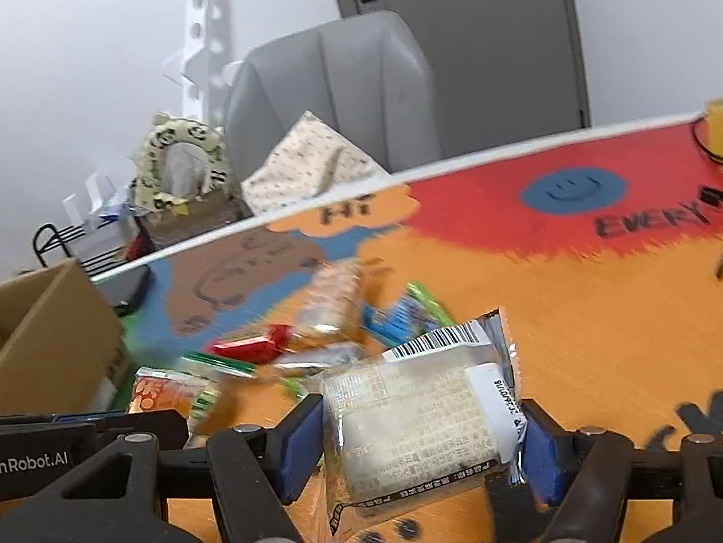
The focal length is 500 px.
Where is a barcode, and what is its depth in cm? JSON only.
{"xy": [455, 335], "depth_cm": 14.6}
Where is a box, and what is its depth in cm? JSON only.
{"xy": [37, 341], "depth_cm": 24.6}
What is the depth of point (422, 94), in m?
0.892
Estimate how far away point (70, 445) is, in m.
0.113
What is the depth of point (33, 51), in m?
1.444
